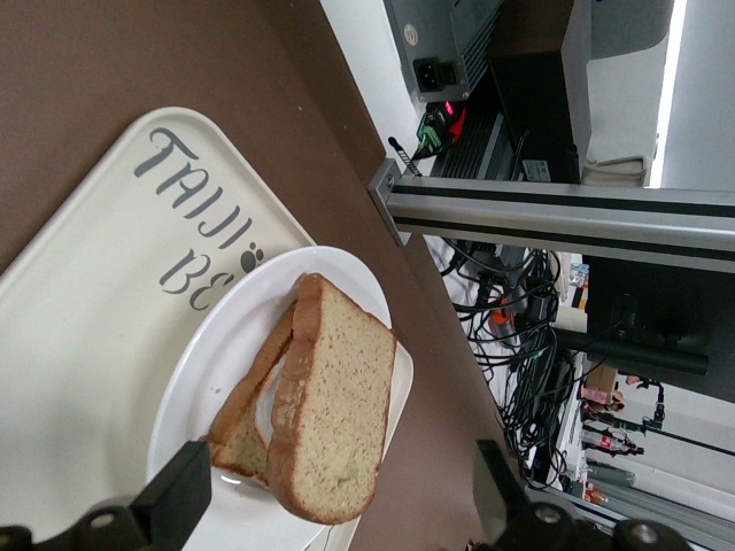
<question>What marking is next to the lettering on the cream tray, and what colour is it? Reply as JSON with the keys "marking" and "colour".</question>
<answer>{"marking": "paw print", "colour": "dark grey"}</answer>
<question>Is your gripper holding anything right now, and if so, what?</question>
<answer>No, my gripper's jaws are open and not holding anything.</answer>
<question>Which is farther away in this picture, the point @ (230, 339) or the spot at pixel (91, 361)? Reply in plain English.</question>
<answer>The point @ (230, 339), by depth.</answer>
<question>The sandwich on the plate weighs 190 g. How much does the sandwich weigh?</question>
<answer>190 g</answer>
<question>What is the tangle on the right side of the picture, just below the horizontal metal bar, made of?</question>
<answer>Black cables</answer>
